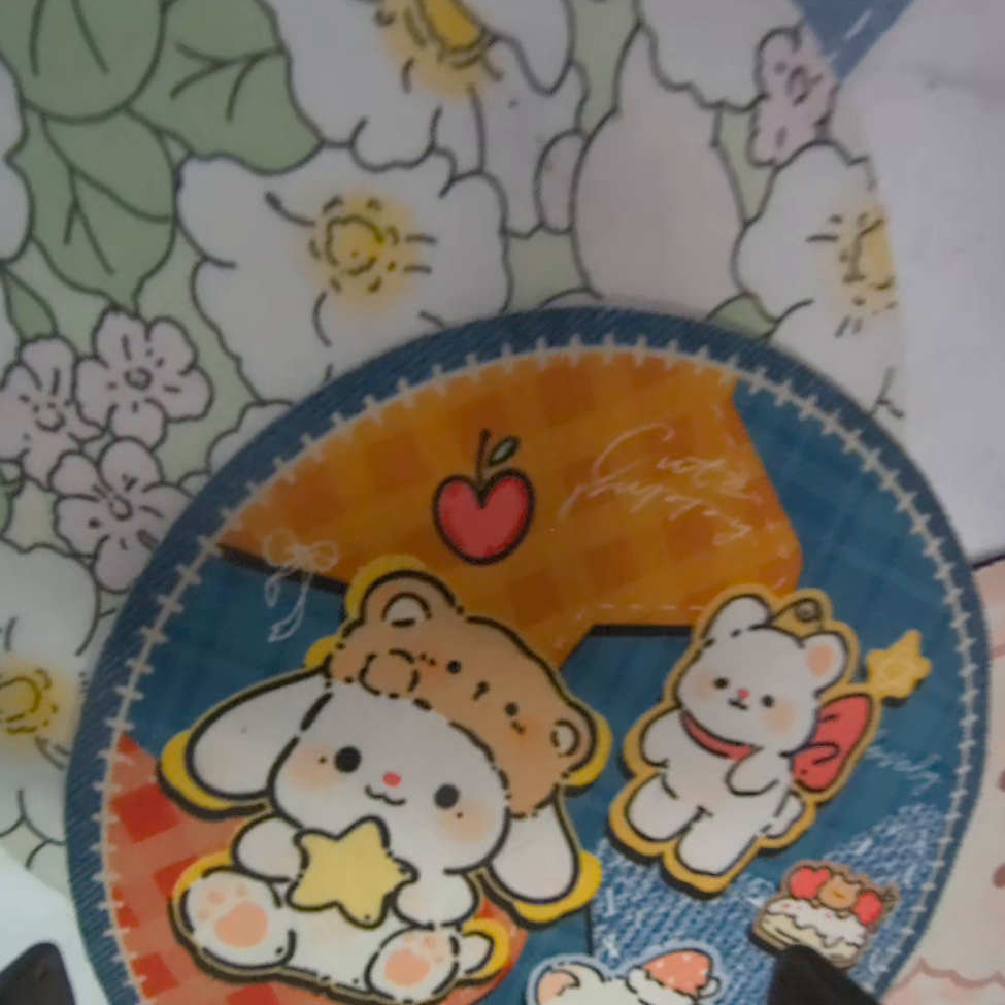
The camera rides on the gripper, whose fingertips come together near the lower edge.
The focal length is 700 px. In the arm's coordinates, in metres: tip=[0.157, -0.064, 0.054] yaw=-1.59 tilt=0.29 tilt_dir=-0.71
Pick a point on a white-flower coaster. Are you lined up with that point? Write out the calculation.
White-flower coaster: pixel (204, 248)
Where the gripper would land: (400, 839)
Error right in the picture ≈ -0.027 m
Error up in the picture ≈ 0.093 m
Picture right, in the arm's axes = (cos(yaw), sin(yaw)) = (cos(-1.59), sin(-1.59)) = (-0.019, -1.000)
Picture up, in the arm's axes = (-sin(yaw), cos(yaw)) = (1.000, -0.019)
Move = error right × picture right + error up × picture up = -0.027 × (-0.019, -1.000) + 0.093 × (1.000, -0.019) = (0.094, 0.025) m
New position = tip + move = (0.157, -0.064) + (0.094, 0.025) = (0.251, -0.039) m
Distance to move = √(0.094² + 0.025²) = 0.097 m
Lined up (within 0.02 m)? 0.097 ≥ 0.02, so no
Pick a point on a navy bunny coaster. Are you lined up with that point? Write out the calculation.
Navy bunny coaster: pixel (528, 754)
Where the gripper would land: (400, 839)
Error right in the picture ≈ 0.024 m
Error up in the picture ≈ 0.014 m
Picture right, in the arm's axes = (cos(yaw), sin(yaw)) = (cos(-1.59), sin(-1.59)) = (-0.019, -1.000)
Picture up, in the arm's axes = (-sin(yaw), cos(yaw)) = (1.000, -0.019)
Move = error right × picture right + error up × picture up = 0.024 × (-0.019, -1.000) + 0.014 × (1.000, -0.019) = (0.014, -0.024) m
New position = tip + move = (0.157, -0.064) + (0.014, -0.024) = (0.171, -0.088) m
Distance to move = √(0.014² + (-0.024)²) = 0.028 m
Lined up (within 0.02 m)? 0.028 ≥ 0.02, so no
